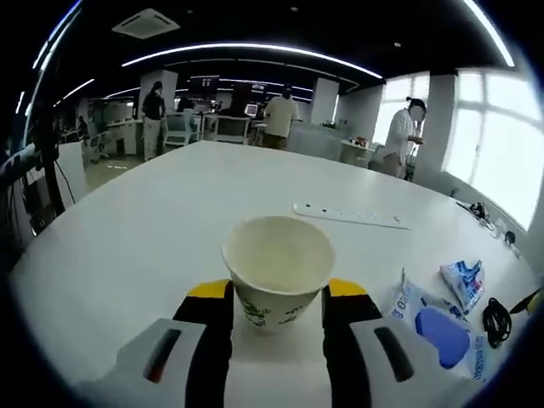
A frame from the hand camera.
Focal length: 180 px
Looking through the camera, the white paper cup @ (277,265) is about 12.5 cm away.
The estimated distance from the white paper cup @ (277,265) to the white table @ (153,221) is 21.4 cm.
In camera coordinates, the white power strip @ (350,216) has a depth of 34.7 cm.
